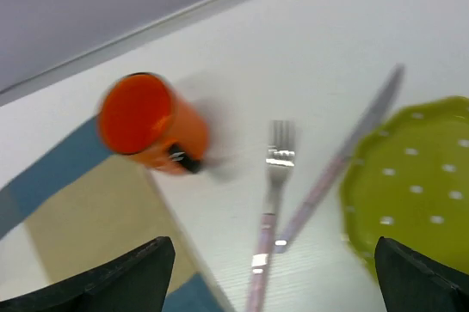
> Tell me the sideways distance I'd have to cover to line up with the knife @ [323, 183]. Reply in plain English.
The arm's lateral step to align the jaws with the knife @ [323, 183] is 0.052m right.
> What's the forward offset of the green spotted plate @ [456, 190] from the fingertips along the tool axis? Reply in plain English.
Along the gripper's pointing direction, the green spotted plate @ [456, 190] lies ahead of the fingertips by 0.128m.
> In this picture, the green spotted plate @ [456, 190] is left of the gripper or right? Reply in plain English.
From the hand's current position, the green spotted plate @ [456, 190] is to the right.
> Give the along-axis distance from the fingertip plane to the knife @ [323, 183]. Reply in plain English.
To be level with the knife @ [323, 183], the gripper must still advance 0.159m.
